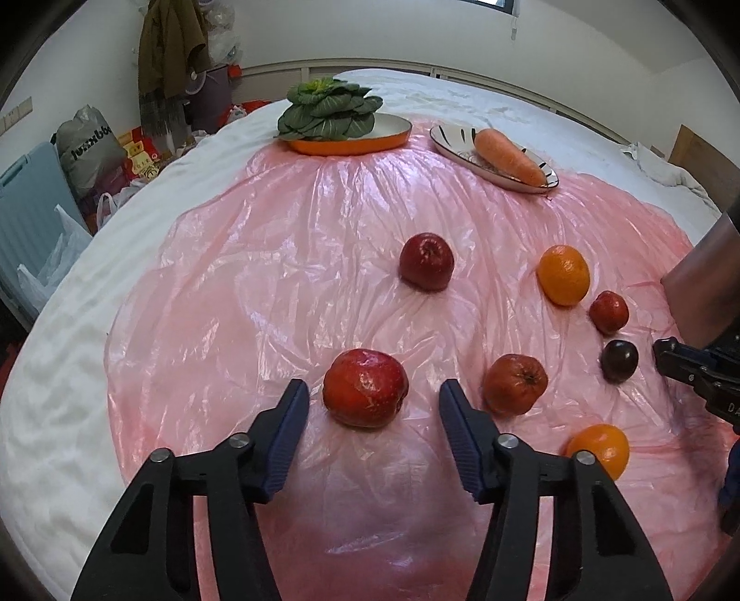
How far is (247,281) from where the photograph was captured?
14.7cm

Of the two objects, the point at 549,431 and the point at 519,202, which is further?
the point at 519,202

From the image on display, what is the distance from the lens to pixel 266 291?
5.68 inches

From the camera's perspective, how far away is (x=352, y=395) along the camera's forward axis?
0.104 meters

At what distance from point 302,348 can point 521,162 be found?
299 mm

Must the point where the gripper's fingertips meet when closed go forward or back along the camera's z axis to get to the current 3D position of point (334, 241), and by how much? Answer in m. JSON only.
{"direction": "forward", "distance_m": 0.041}

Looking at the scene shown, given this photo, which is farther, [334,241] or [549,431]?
[334,241]

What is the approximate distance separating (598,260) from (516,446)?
23.4 centimetres

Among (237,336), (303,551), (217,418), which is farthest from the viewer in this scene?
(237,336)

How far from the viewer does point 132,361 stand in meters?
0.109

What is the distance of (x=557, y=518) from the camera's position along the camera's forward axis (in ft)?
0.175

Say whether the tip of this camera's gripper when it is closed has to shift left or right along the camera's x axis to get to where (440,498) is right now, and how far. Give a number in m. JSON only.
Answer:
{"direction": "right", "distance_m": 0.029}

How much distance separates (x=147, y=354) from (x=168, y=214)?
0.149 metres

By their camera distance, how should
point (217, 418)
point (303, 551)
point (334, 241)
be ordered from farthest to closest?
point (334, 241), point (217, 418), point (303, 551)

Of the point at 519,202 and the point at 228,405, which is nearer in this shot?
the point at 228,405

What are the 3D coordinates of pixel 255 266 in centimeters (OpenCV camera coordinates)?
(-6.6, -2.6, 15.3)

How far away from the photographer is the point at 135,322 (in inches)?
4.75

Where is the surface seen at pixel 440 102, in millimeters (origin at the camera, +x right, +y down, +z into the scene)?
(162, -486, 513)

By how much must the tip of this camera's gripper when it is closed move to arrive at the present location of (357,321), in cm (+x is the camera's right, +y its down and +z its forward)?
(-0.6, -3.0, 1.1)

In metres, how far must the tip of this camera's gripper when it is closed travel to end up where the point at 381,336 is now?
0.025

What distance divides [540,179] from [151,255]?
364 millimetres

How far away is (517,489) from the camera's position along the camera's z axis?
0.055 m

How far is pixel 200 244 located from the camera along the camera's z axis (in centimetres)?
15.7

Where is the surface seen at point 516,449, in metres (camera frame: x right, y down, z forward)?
(0.044, 0.041, 0.070)

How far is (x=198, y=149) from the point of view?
0.324 meters

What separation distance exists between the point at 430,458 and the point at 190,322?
13.4cm

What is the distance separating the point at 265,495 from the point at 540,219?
294 mm
